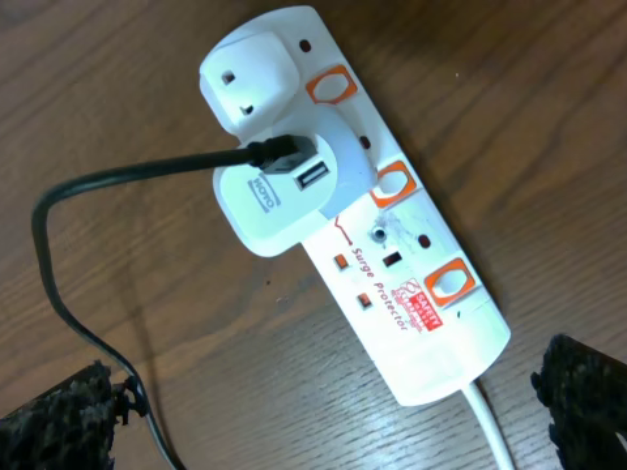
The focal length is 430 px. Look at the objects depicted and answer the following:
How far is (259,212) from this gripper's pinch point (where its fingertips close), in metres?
0.104

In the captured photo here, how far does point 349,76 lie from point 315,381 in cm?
17.2

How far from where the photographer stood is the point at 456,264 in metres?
0.205

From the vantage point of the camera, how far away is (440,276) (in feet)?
0.671

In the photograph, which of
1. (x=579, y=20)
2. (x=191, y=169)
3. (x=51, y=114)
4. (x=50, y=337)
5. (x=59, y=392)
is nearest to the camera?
(x=59, y=392)

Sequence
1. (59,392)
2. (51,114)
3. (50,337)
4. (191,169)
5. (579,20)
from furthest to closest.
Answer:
(50,337) > (51,114) > (579,20) > (191,169) > (59,392)

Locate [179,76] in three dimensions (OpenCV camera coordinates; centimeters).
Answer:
(-8.0, -9.4, 25.0)

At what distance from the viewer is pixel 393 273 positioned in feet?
0.685

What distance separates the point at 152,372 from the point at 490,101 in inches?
10.27

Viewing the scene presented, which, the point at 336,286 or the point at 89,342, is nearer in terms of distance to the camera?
the point at 336,286

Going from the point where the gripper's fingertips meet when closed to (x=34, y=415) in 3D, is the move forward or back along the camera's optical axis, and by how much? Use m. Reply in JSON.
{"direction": "back", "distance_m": 0.025}

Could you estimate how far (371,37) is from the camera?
222 mm

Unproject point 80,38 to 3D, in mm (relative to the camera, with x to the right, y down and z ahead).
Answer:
(-147, -124, 262)

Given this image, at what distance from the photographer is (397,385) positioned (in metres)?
0.215

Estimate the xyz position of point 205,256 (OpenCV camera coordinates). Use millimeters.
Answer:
(-66, 13, 260)

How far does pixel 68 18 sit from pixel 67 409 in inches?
10.74

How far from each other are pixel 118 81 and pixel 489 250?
239mm

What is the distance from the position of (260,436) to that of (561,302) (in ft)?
0.626

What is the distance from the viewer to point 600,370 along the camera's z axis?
79 millimetres

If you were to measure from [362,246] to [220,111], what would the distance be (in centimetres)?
9.7

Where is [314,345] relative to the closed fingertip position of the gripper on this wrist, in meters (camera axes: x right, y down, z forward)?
(0.001, 0.031, 0.155)

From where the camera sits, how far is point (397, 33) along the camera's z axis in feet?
0.718

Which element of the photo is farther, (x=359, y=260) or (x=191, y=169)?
(x=359, y=260)

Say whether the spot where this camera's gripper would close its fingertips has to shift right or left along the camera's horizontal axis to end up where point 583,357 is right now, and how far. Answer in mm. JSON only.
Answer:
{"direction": "right", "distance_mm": 55}

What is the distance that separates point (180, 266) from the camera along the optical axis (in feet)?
0.868

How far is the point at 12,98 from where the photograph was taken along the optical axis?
279 mm

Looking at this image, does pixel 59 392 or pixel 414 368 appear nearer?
pixel 59 392
